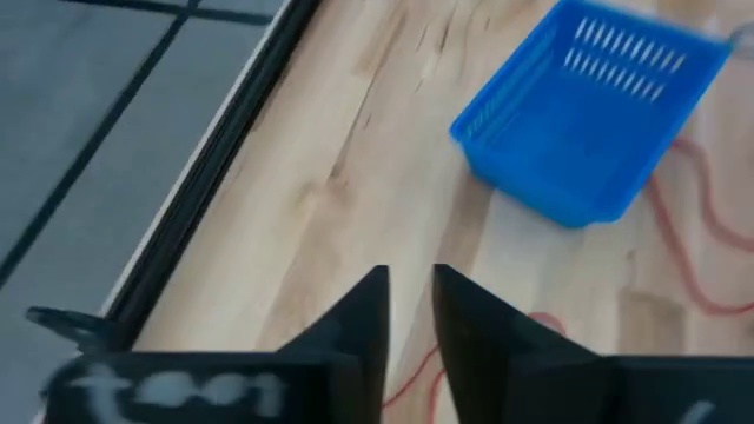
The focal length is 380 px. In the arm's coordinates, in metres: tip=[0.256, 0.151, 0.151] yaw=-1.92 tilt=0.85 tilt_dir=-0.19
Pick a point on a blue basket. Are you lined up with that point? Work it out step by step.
Blue basket: pixel (567, 127)
Spot straight below the gripper: (441, 358)
Offset right in the picture ≈ 0.113 m
Offset up in the picture ≈ 0.167 m
Picture right, in the arm's axes = (cos(yaw), sin(yaw)) = (cos(-1.92), sin(-1.92)) = (-0.342, -0.940)
Picture up, in the arm's axes = (-sin(yaw), cos(yaw)) = (0.940, -0.342)
Move = offset right × picture right + offset up × picture up = 0.113 × (-0.342, -0.940) + 0.167 × (0.940, -0.342) = (0.118, -0.163) m
Goal = tip + move = (0.256, 0.151) + (0.118, -0.163) = (0.374, -0.012) m
Length of the move = √(0.118² + (-0.163)²) = 0.201 m
Lined up (within 0.02 m)? 0.201 ≥ 0.02, so no
